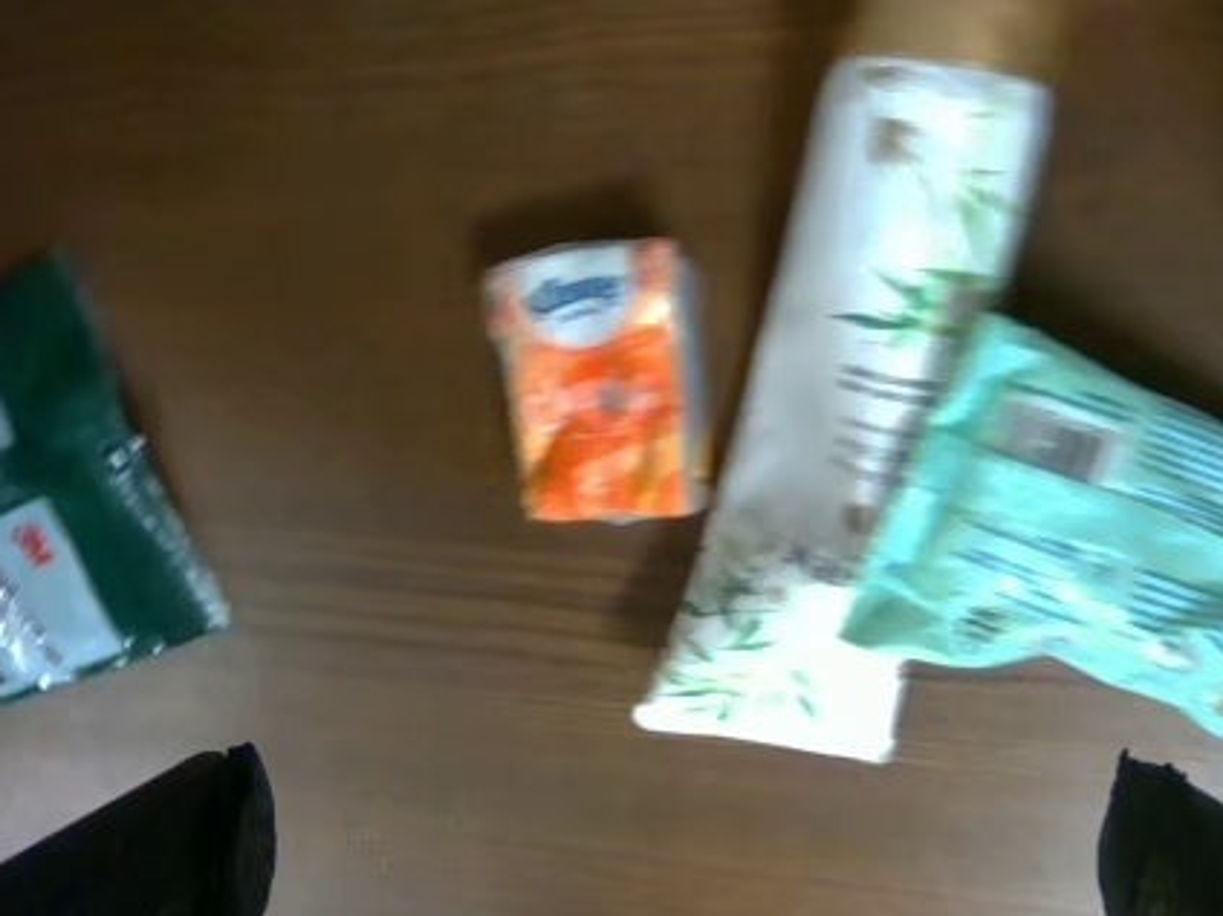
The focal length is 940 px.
Does the orange packet at (591, 301) surpass 90 millimetres in width?
No
How far back from the lens is the orange packet at (591, 301)? Reply in plain English.
Approximately 249 millimetres.
what depth is the green packet at (1111, 536) at
Reply in plain English.
It's roughly 205 millimetres from the lens.
